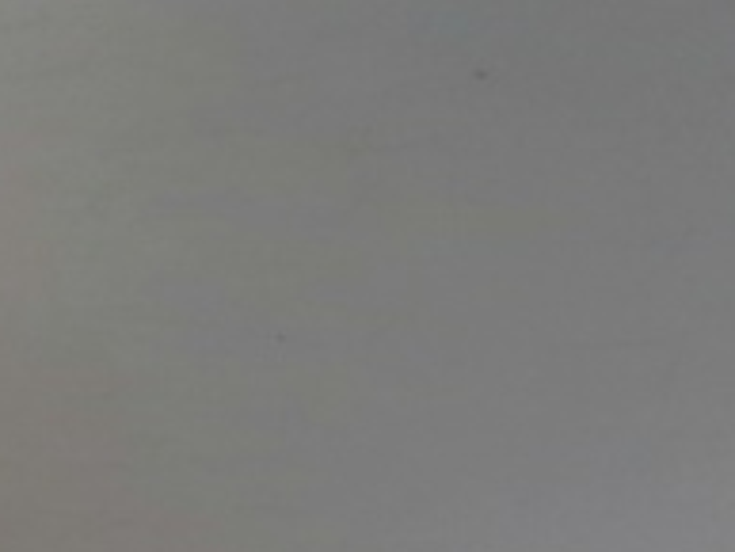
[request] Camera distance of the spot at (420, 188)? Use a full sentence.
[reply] The camera sees the spot at (420, 188) at a depth of 0.398 meters.
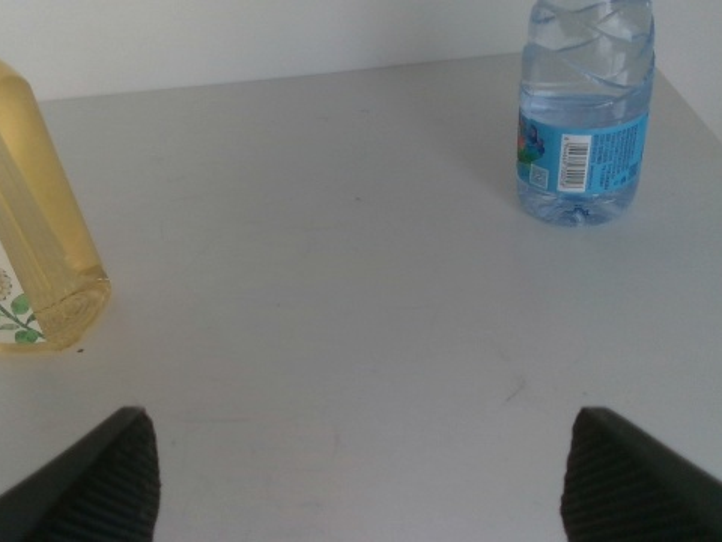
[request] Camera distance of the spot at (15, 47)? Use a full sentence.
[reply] The camera sees the spot at (15, 47) at a depth of 0.575 meters.
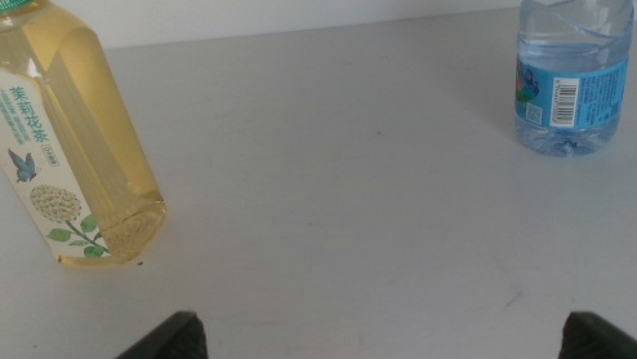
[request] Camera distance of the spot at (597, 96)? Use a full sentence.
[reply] The camera sees the spot at (597, 96) at a depth of 0.333 meters.
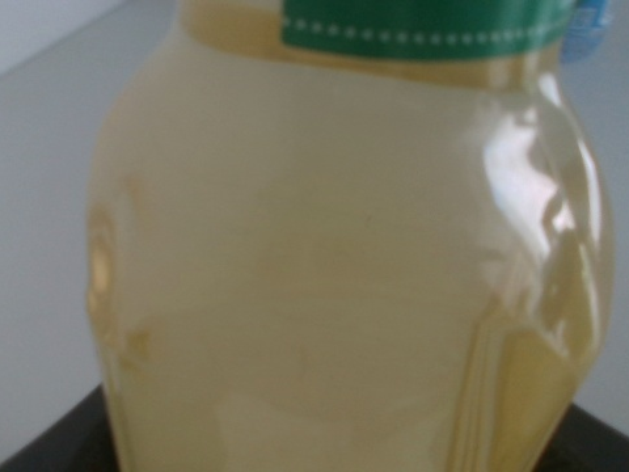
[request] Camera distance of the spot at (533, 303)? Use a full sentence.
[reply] The camera sees the spot at (533, 303) at a depth of 0.235 meters.
